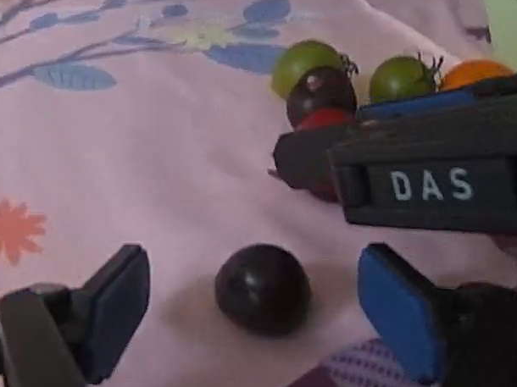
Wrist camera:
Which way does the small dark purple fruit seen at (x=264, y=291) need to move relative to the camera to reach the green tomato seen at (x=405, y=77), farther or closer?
Farther.
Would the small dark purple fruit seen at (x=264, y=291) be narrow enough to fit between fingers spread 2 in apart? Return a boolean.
True
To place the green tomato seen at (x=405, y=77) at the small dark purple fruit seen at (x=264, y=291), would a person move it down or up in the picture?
Down.
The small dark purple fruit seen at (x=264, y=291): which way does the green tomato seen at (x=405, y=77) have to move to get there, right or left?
Left.
